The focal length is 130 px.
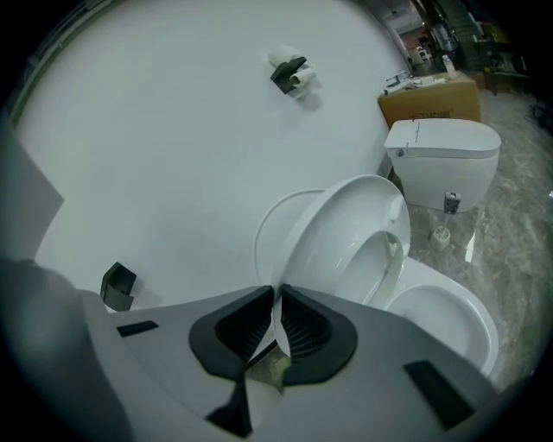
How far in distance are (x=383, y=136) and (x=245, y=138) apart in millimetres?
1093

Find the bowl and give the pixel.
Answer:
(445, 321)

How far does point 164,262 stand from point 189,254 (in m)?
0.109

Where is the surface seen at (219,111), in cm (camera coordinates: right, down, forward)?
(-19.9, -38.1, 34.8)

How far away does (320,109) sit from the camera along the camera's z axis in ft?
1.638

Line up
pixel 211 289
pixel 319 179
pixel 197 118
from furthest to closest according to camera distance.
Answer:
1. pixel 319 179
2. pixel 211 289
3. pixel 197 118

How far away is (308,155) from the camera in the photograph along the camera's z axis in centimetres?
53.3

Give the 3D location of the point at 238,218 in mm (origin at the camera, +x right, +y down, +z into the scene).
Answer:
(-148, -14, 473)

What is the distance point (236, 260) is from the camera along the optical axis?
0.509 metres

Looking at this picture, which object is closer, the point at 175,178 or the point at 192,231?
the point at 175,178

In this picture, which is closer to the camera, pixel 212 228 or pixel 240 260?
pixel 212 228

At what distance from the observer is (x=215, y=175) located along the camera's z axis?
1.324 feet

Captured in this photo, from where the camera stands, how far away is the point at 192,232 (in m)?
0.414

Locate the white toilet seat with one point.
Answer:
(346,245)

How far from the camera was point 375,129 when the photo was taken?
0.706 m

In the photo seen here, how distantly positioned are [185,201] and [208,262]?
0.789ft

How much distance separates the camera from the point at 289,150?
490 mm

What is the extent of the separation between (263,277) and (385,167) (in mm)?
1216

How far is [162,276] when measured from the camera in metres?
0.392
